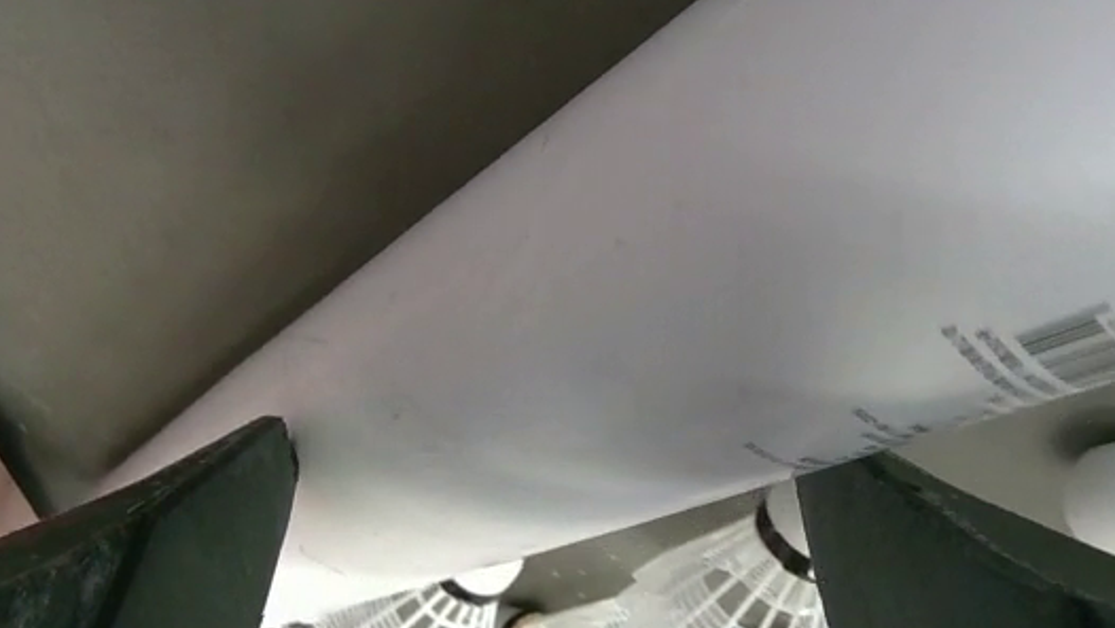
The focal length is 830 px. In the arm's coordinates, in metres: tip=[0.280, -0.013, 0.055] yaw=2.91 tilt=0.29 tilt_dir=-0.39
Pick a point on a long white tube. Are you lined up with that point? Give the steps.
Long white tube: pixel (914, 185)
Where the gripper would land: (547, 431)
Offset right in the picture ~ 0.040 m
Offset up in the picture ~ 0.075 m
Picture right, in the arm's axes = (cos(yaw), sin(yaw)) = (cos(2.91), sin(2.91)) = (-0.973, 0.230)
Picture up, in the arm's axes = (-sin(yaw), cos(yaw)) = (-0.230, -0.973)
Move = offset right * picture right + offset up * picture up = 0.040 * (-0.973, 0.230) + 0.075 * (-0.230, -0.973) = (-0.056, -0.064) m
Goal = tip + move = (0.280, -0.013) + (-0.056, -0.064) = (0.224, -0.077) m
Distance to move = sqrt((-0.056)**2 + (-0.064)**2) = 0.085 m
Lined up (within 0.02 m)? 0.085 >= 0.02, so no
